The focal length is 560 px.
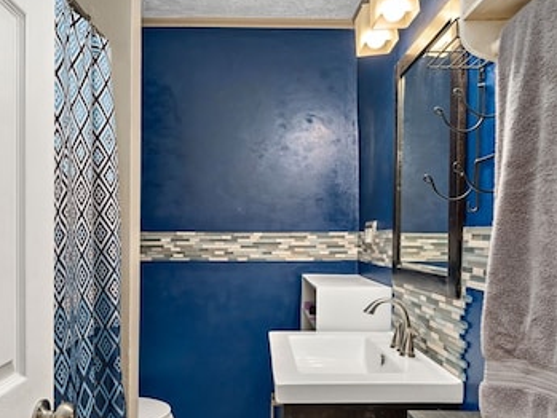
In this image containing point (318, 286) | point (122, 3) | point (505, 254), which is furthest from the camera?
point (318, 286)

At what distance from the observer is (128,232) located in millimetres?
2041

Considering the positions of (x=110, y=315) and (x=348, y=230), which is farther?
(x=348, y=230)

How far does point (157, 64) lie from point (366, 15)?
123 cm

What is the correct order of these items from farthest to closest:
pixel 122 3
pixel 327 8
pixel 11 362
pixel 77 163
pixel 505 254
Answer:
pixel 327 8 → pixel 122 3 → pixel 77 163 → pixel 505 254 → pixel 11 362

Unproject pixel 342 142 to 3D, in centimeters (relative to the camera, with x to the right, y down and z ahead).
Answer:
(34, -35, 308)

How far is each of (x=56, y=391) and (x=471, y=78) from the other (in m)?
1.36

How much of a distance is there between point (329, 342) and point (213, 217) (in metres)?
1.10

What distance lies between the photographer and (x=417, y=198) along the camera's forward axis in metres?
2.06

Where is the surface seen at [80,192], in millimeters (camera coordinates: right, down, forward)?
(-556, -46, 1544)

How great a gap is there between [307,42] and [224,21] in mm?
460

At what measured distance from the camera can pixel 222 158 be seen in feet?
9.90

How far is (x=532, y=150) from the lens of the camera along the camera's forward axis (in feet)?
3.11

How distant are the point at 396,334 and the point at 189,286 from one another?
136 centimetres

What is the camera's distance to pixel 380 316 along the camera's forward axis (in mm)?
2422

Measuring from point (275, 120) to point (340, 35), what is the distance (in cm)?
59

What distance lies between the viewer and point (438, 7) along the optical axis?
1848 millimetres

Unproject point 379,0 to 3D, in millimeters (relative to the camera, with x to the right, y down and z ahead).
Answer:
(356, -743, 2073)

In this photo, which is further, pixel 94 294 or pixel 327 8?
pixel 327 8

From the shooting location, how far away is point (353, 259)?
10.1 feet

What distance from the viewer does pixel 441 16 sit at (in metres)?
1.80

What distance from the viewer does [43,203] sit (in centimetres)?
90
